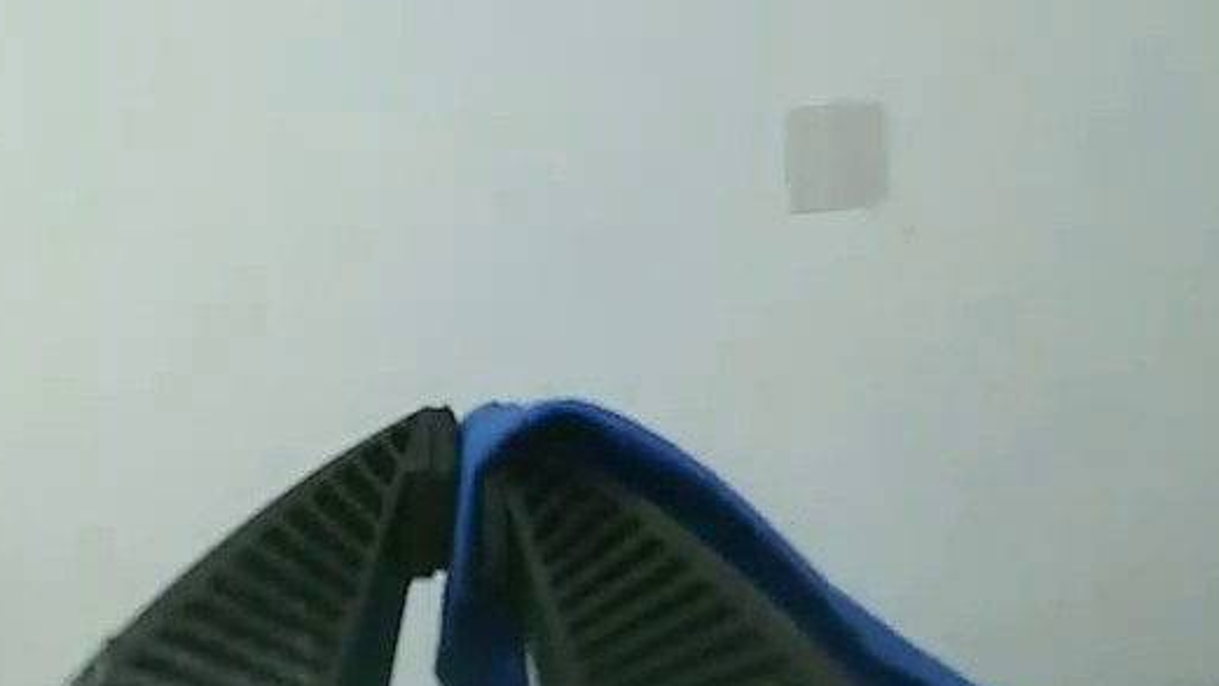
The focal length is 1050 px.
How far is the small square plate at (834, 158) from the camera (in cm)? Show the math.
True size ~ 6.1 cm
Opposite edges: (837, 101), (837, 211)
Size in the image = 211 - 101 = 110 px
Distance from the camera = focal length * true size / size in the image = 1050 * 6.1 / 110 = 58.2 cm
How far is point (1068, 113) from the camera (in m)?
0.595
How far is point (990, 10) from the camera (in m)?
0.584
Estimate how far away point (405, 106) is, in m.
0.568
